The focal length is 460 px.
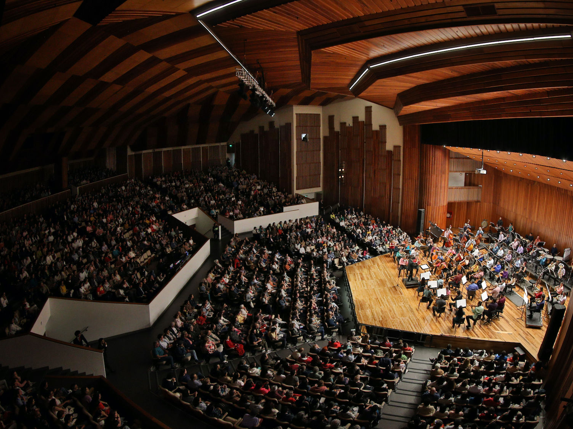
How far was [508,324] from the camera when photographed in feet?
28.8

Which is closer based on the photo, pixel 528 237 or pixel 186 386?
pixel 186 386

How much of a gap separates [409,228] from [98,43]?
12194mm

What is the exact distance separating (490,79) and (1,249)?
33.3 feet

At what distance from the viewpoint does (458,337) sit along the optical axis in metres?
8.37

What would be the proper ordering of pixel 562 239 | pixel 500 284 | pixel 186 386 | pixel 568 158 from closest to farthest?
pixel 186 386 → pixel 568 158 → pixel 500 284 → pixel 562 239

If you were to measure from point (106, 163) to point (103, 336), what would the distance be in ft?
38.7

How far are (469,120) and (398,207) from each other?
18.3 feet

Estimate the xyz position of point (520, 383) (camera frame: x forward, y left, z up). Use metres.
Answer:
(6.39, -3.38, -2.44)

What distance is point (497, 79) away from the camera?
7.46 meters

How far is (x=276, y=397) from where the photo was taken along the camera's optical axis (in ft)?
20.3

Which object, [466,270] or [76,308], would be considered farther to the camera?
[466,270]

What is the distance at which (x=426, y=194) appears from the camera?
16081 mm

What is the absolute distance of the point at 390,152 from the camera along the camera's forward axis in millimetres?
16972

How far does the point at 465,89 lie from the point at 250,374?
635 cm

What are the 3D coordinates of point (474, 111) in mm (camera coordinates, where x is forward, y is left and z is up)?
(10107, -4258, 2336)

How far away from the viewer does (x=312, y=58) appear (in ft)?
26.7

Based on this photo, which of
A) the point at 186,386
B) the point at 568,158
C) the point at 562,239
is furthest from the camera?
the point at 562,239

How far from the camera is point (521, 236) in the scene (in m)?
14.4

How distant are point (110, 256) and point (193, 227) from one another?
470 centimetres

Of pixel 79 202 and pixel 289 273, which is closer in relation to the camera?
pixel 289 273

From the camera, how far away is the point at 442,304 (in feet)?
29.7

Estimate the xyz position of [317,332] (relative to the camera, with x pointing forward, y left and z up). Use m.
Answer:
(8.57, -0.58, -2.21)
